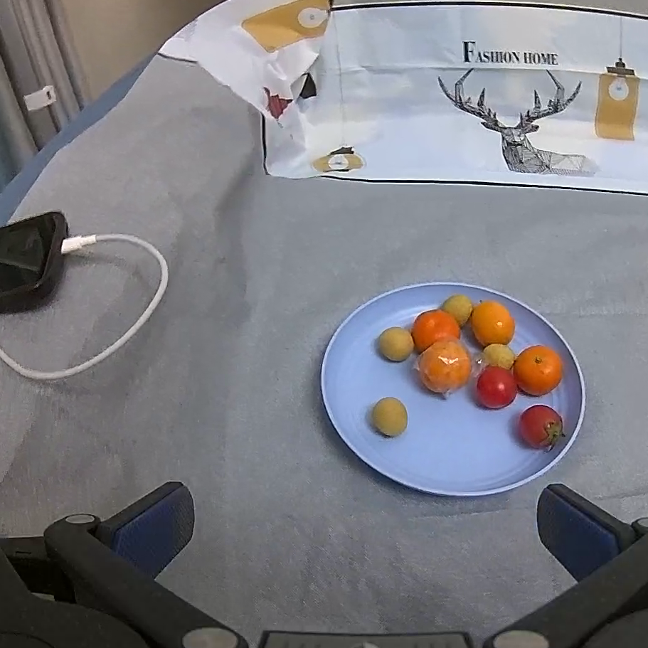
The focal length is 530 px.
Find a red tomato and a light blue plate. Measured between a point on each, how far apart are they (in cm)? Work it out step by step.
Red tomato: pixel (540, 425), depth ≈ 35.2 cm
Light blue plate: pixel (461, 448), depth ≈ 36.6 cm
Gap across the image ≈ 5.6 cm
Depth gap = 36.6 − 35.2 = 1.4 cm
Straight-line distance = √(gap across the image² + depth gap²) = √(5.6² + 1.4²) = 5.8 cm
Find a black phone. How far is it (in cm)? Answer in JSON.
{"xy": [6, 268], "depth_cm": 25.7}
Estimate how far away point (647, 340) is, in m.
0.43
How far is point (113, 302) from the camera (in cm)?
29.3
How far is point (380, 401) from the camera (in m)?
0.37
